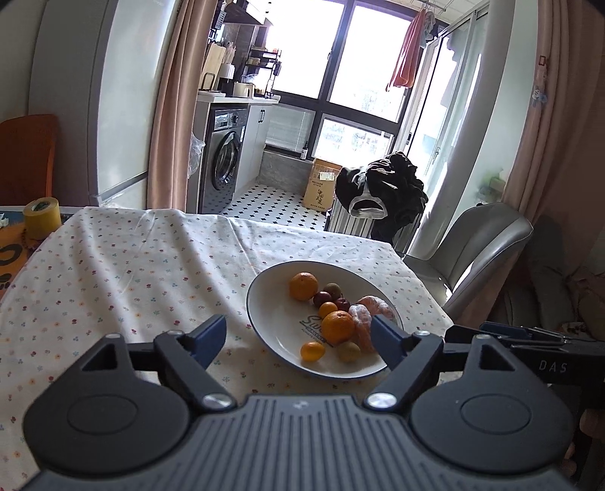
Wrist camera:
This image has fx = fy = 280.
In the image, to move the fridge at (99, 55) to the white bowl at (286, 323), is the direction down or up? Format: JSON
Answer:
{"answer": "down"}
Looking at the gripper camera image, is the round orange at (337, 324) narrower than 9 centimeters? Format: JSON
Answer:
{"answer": true}
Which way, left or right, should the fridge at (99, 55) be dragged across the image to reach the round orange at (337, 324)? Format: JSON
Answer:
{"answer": "right"}
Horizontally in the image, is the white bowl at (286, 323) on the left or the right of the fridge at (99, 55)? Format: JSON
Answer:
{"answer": "right"}
